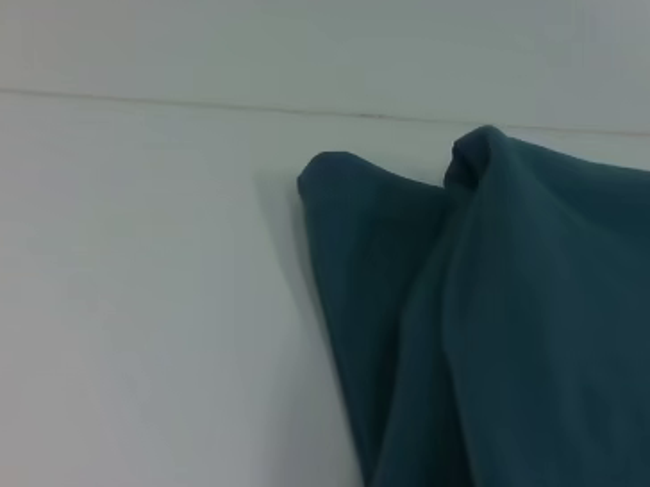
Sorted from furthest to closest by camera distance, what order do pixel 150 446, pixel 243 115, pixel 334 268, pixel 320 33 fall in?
1. pixel 320 33
2. pixel 243 115
3. pixel 334 268
4. pixel 150 446

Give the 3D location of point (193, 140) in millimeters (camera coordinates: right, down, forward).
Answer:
(-42, -33, 348)

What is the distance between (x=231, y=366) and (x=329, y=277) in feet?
0.145

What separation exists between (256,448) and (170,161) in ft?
0.362

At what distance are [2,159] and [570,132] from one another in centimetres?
21.5

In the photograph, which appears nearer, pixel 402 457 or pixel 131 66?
pixel 402 457

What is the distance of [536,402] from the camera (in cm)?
29.2

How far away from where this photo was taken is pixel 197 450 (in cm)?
25.5

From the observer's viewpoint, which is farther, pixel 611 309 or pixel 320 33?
pixel 320 33

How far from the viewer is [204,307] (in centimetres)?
29.1

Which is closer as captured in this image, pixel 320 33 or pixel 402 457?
pixel 402 457

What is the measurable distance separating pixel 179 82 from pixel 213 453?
15.7 cm

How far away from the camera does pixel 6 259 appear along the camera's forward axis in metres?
0.283

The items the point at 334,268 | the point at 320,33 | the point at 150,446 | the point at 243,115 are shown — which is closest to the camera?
the point at 150,446

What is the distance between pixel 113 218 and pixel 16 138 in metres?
0.043

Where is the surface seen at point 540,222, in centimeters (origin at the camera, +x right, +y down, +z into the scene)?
(7.1, -0.7, 36.1)

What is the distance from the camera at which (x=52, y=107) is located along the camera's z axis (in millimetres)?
339

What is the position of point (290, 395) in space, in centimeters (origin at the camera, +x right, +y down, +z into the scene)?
(-0.9, 3.8, 27.6)

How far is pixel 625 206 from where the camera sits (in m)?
0.385

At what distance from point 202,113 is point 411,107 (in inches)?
3.25

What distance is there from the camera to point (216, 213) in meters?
0.323

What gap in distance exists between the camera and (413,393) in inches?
11.06

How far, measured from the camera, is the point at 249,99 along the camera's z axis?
0.375 metres
